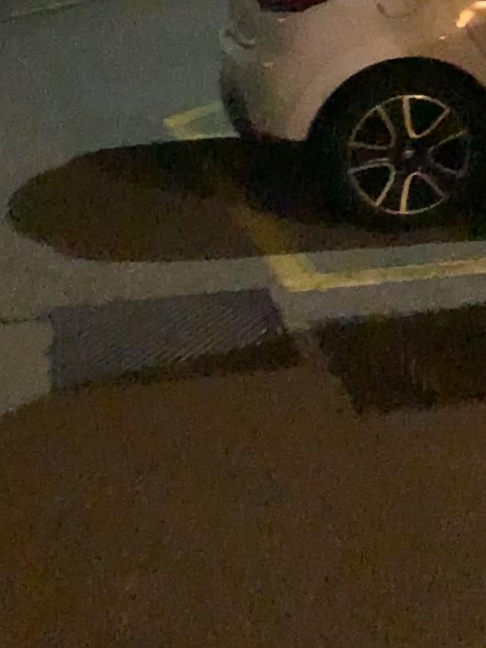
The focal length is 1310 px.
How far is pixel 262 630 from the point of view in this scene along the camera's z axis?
2.52 meters

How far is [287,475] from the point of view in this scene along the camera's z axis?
3093 mm

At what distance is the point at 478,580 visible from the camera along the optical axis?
264 cm

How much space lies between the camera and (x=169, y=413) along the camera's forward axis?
11.3 feet

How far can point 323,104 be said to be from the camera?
15.1 ft

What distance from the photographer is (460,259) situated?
4443 mm

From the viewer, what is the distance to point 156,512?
2.96 metres

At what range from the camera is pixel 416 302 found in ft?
13.4

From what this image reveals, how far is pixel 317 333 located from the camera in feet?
12.7

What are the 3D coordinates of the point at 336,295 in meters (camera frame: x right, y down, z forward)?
(0.29, -0.09, 4.15)
